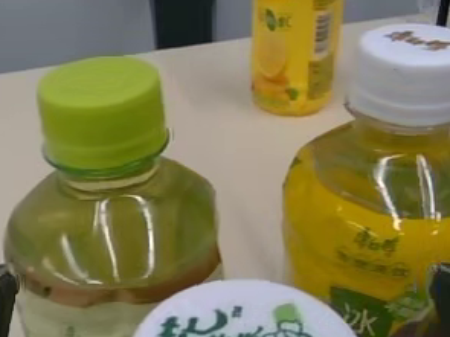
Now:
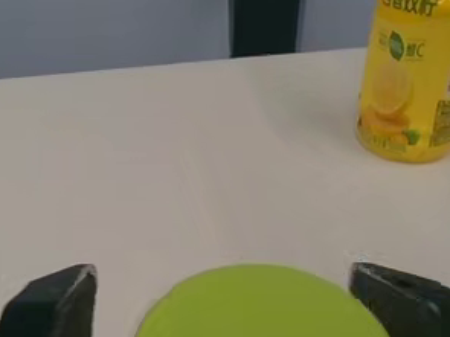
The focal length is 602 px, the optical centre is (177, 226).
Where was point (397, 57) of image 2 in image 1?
[272, 29]
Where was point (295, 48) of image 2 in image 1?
[210, 44]
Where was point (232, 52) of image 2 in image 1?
[157, 45]
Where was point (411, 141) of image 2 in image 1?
[292, 96]
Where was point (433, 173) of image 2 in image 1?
[313, 120]
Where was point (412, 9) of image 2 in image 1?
out of view
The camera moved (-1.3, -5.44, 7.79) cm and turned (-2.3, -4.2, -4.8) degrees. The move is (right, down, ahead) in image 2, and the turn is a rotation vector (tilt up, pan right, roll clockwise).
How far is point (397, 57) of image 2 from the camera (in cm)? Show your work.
Same point in image 1: (272, 29)
Lens distortion: small
Without the rotation = (272, 29) rotated by (2.3, 4.2, 4.8) degrees = (337, 9)
Shift in x = 337 - 397 = -60 px
Pixels from centre = 337 - 177 = 160 px
Depth = (focal length * move right - pixels from centre * move ahead) / shift = (602 * (-1.3) - 160 * 7.79) / (-60) = (-782.6 - 1246.4) / (-60) = -2029 / (-60) = 33.8 cm
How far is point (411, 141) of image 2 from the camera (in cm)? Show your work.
Same point in image 1: (292, 96)
Lens distortion: small
Without the rotation = (292, 96) rotated by (2.3, 4.2, 4.8) degrees = (352, 80)
Shift in y = 80 - 141 = -61 px
Pixels from centre = 80 - 226 = -146 px
Depth = (focal length * move down - pixels from centre * move ahead) / shift = (602 * (-5.44) - (-146) * 7.79) / (-61) = (-3274.88 - (-1137.34)) / (-61) = -2137.54 / (-61) = 35.0 cm
